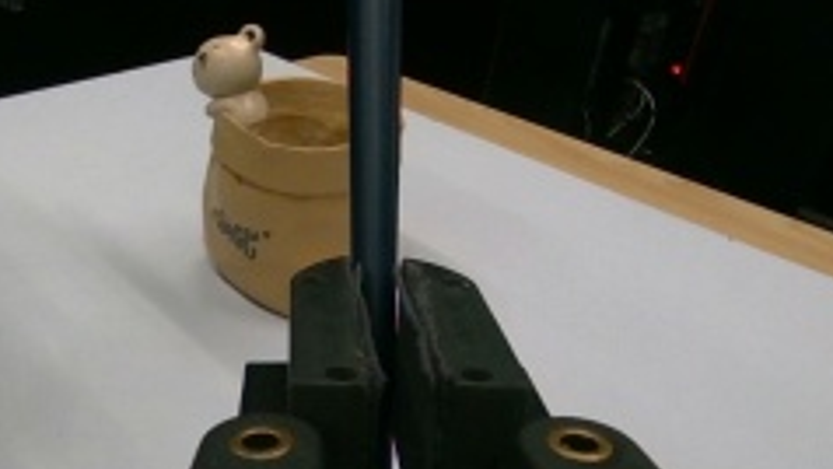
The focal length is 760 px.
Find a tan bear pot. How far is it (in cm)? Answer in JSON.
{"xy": [278, 225], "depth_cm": 28.9}
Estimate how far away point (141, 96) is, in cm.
52.4
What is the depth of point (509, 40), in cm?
143.2
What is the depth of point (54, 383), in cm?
27.4
